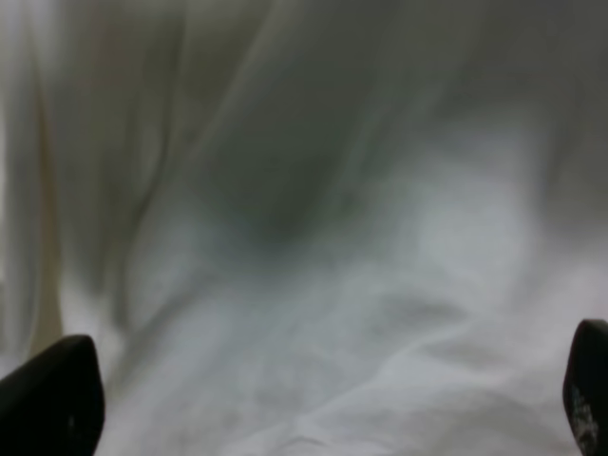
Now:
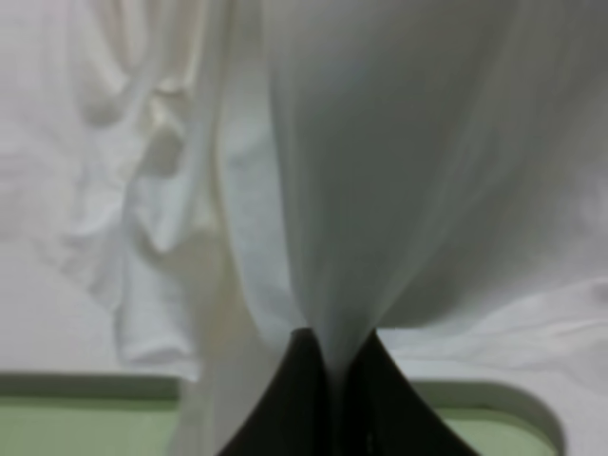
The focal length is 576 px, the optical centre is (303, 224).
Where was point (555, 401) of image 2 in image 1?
out of view
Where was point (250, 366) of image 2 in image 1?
out of view
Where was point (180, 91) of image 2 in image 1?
out of view
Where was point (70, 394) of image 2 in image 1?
out of view
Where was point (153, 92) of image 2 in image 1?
out of view
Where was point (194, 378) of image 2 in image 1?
out of view
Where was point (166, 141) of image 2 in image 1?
out of view
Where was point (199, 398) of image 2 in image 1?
out of view
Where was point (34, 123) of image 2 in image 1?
out of view
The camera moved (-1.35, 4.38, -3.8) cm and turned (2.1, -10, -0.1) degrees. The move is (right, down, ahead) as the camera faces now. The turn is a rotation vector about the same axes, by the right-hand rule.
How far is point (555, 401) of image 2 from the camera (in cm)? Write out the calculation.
In image 1: out of view, so can't triangulate
Depth by eye: about 22.7 cm
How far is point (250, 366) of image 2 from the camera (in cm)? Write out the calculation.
In image 1: out of view, so can't triangulate
Depth by eye: about 24.4 cm
